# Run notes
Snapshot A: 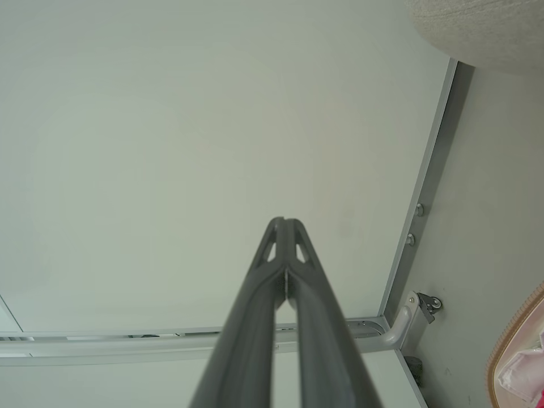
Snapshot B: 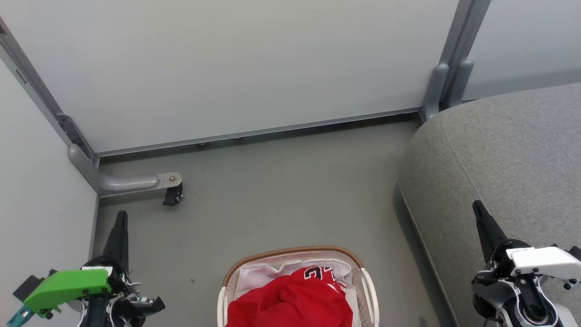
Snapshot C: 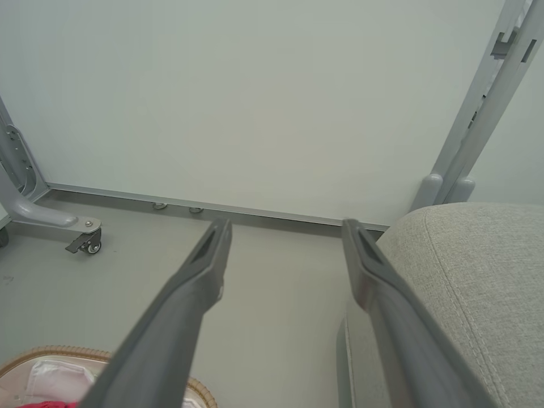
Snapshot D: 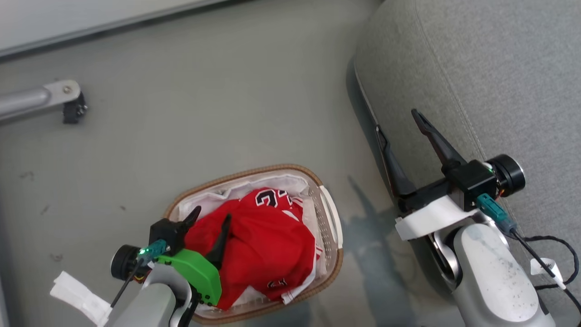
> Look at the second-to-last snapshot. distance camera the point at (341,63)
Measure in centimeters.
47.0 centimeters
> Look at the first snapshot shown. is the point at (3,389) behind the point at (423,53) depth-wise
Yes
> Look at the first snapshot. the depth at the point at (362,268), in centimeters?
81.7 centimeters
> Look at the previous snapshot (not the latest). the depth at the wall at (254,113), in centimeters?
54.2 centimeters
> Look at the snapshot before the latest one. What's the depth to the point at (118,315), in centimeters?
53.8 centimeters
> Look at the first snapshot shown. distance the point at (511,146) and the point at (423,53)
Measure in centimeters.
25.0 centimeters
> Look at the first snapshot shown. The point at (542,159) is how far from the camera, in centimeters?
44.7 centimeters
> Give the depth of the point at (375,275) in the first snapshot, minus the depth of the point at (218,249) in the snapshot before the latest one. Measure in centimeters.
74.4 centimeters
